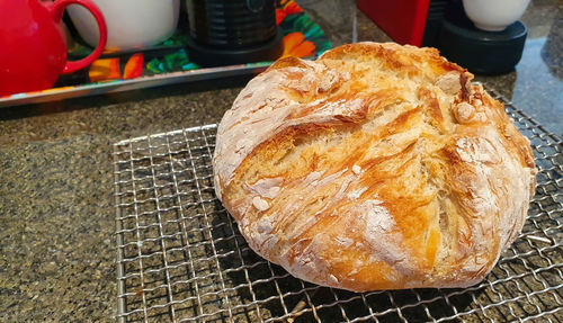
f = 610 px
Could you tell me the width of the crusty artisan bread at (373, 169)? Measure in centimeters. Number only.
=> 22
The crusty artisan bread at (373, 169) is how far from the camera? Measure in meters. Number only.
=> 0.41
